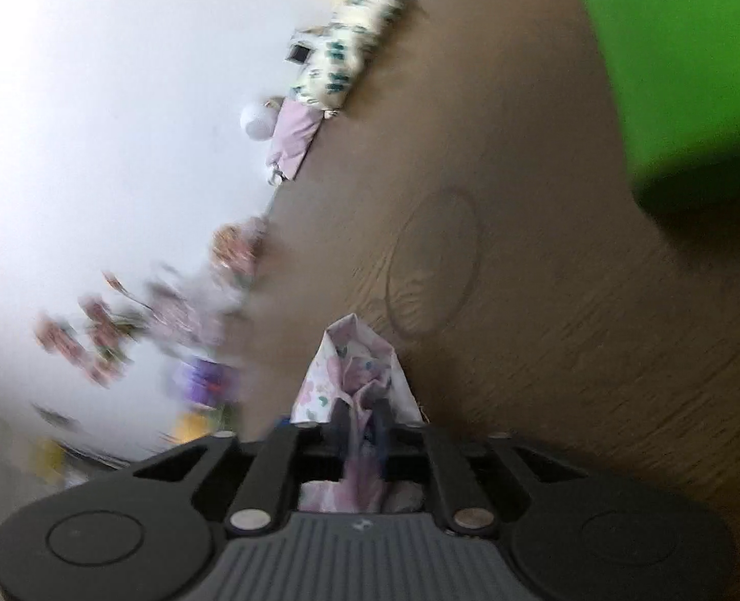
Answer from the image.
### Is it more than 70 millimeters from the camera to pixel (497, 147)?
yes

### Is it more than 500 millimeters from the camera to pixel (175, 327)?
yes

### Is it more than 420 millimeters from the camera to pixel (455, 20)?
no

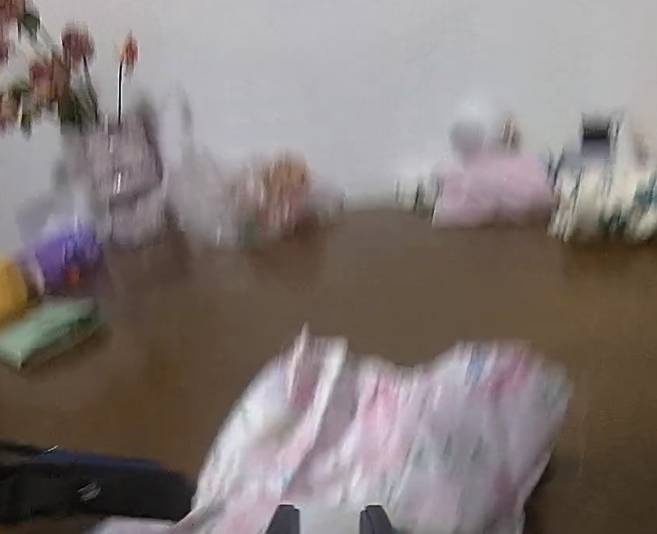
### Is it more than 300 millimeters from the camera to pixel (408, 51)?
yes

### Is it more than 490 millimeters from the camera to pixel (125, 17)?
yes

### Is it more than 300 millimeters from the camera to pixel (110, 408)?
yes

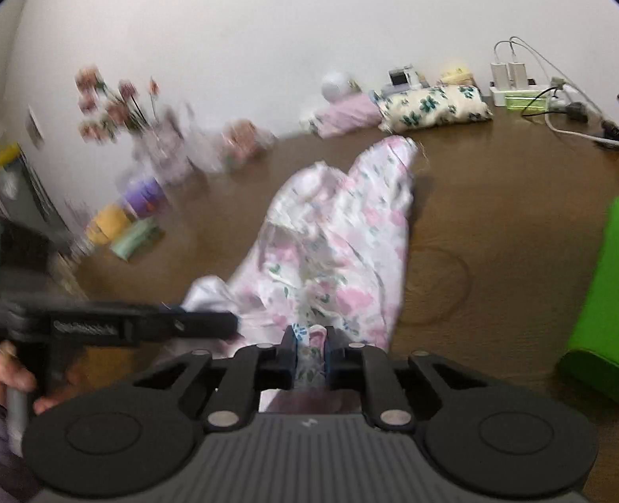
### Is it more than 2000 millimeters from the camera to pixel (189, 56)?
no

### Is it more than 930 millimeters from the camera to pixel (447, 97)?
no

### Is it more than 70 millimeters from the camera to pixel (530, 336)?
yes

